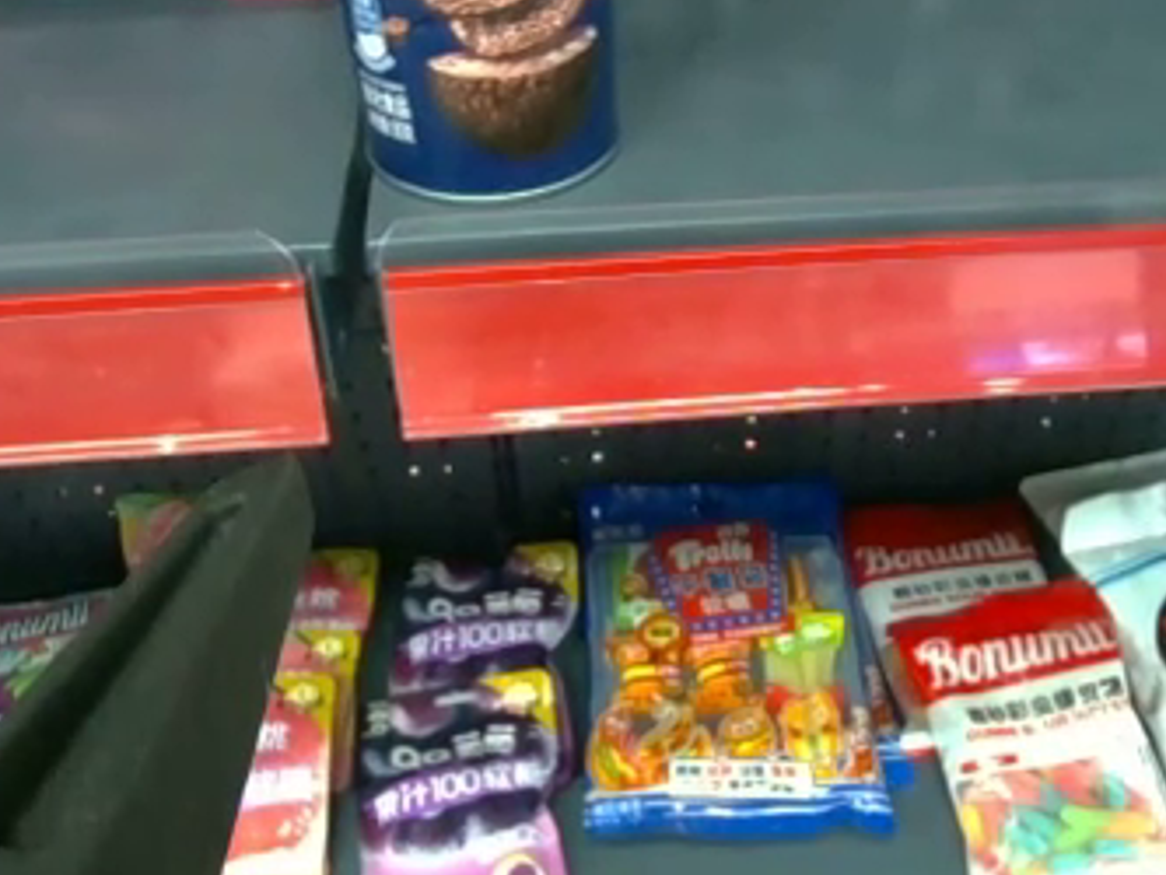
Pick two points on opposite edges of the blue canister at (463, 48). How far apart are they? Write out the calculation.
Actual size: about 5.9 cm
Endpoints: (357, 53), (612, 42)
Size in pixels = sqrt((612 - 357)^2 + (53 - 42)^2) = 255 px
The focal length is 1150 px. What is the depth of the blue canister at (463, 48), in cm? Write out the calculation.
Depth = focal length * actual size / size in pixels = 1150 * 5.9 / 255 = 26.6 cm
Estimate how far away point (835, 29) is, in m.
0.349
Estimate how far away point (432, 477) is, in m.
0.732
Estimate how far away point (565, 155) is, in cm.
28.1
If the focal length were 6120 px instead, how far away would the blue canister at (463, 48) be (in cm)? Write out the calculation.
Depth = focal length * actual size / size in pixels = 6120 * 5.9 / 255 = 141.6 cm
